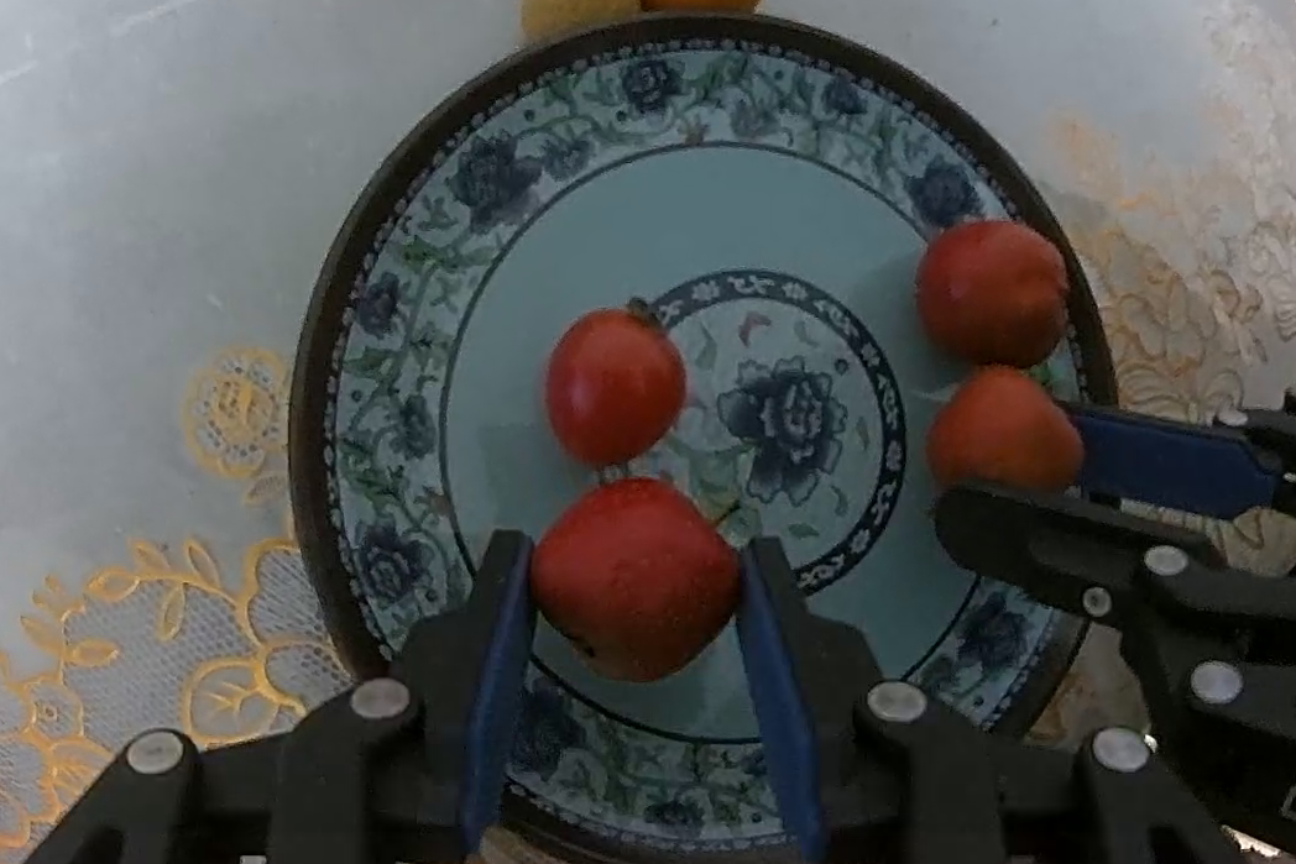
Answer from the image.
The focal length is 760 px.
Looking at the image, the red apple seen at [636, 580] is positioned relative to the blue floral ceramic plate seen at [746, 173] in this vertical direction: down.
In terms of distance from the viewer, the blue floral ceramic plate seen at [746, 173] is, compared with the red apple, farther.
